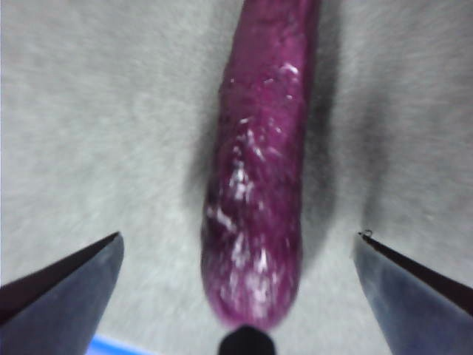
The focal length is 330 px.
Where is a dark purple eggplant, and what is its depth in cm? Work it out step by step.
Pixel: (252, 243)
Opposite edges: (214, 159), (301, 165)
Size in the image = √((301 - 214)² + (165 - 159)²) = 87 px
Actual size ≈ 3.2 cm
Distance from the camera = focal length × actual size / size in the image = 330 × 3.2 / 87 = 12.1 cm
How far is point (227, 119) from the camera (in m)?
0.122
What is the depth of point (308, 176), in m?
0.148
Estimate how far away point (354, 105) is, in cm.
13.9
